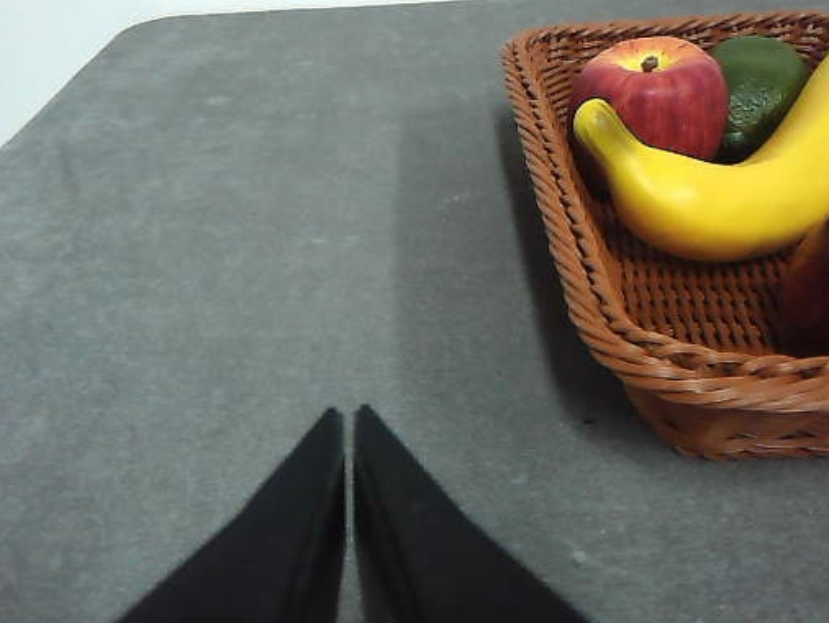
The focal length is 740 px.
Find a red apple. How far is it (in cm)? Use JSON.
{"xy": [662, 84], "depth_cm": 32.1}
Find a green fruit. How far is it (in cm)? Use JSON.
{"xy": [765, 72], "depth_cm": 35.7}
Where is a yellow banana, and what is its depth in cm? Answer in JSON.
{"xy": [700, 209], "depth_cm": 28.4}
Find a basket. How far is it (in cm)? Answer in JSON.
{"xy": [659, 294], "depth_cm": 30.7}
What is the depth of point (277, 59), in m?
0.606
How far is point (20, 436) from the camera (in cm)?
28.0
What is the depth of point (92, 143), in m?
0.490
